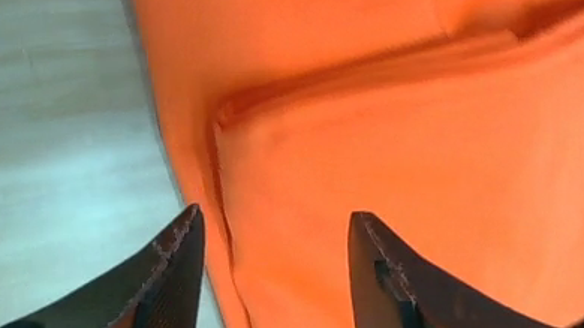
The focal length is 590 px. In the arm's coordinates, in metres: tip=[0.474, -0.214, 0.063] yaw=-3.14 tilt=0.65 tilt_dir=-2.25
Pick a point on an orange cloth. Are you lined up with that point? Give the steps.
Orange cloth: pixel (420, 9)
Going straight down, the gripper lands at: (227, 166)
Error right in the image ~ 0.070 m
Error up in the image ~ 0.043 m
Image right, in the arm's axes = (cos(yaw), sin(yaw)) = (cos(-3.14), sin(-3.14)) = (-1.000, -0.002)
Image up, in the arm's axes = (-sin(yaw), cos(yaw)) = (0.002, -1.000)
Move = error right * image right + error up * image up = 0.070 * (-1.000, -0.002) + 0.043 * (0.002, -1.000) = (-0.070, -0.043) m
Goal = tip + move = (0.474, -0.214) + (-0.070, -0.043) = (0.404, -0.257) m
Length of the move = sqrt((-0.070)**2 + (-0.043)**2) = 0.082 m
Lined up (within 0.02 m)? 0.082 >= 0.02, so no
